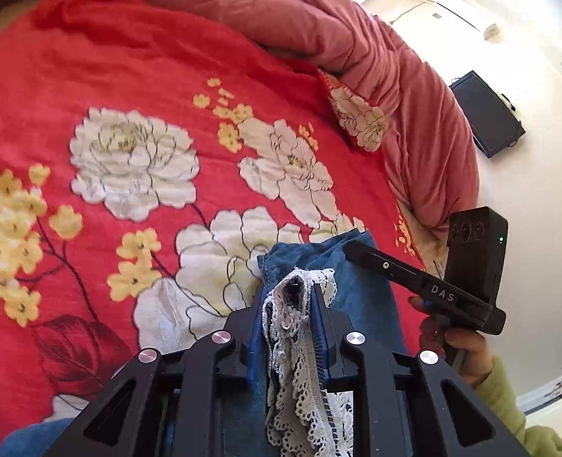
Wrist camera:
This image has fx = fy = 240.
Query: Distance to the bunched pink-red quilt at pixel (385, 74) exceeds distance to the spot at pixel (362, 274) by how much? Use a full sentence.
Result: Compared with the spot at pixel (362, 274), the bunched pink-red quilt at pixel (385, 74) is farther from the lens by 255 millimeters.
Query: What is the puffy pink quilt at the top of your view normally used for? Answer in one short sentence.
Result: It is used to keep someone warm in bed.
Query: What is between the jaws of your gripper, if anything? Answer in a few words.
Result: White lace and blue cloth
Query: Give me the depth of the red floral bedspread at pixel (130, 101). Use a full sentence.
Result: The distance between the lens and the red floral bedspread at pixel (130, 101) is 167 millimeters.
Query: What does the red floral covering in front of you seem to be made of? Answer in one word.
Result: Fabric
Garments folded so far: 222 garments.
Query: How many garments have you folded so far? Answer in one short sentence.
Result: I have folded 222 garments so far.
